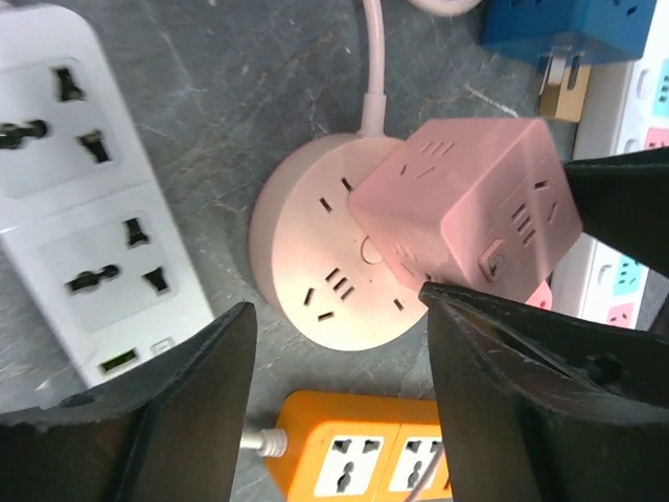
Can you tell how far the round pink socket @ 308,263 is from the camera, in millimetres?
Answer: I'd say 194 millimetres.
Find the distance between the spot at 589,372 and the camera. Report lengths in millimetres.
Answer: 115 millimetres, roughly.
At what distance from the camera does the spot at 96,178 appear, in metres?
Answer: Its depth is about 0.15 metres.
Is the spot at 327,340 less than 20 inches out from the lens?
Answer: yep
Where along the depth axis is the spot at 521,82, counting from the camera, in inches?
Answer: It's 10 inches away.
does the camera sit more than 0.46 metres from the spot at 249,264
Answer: nope
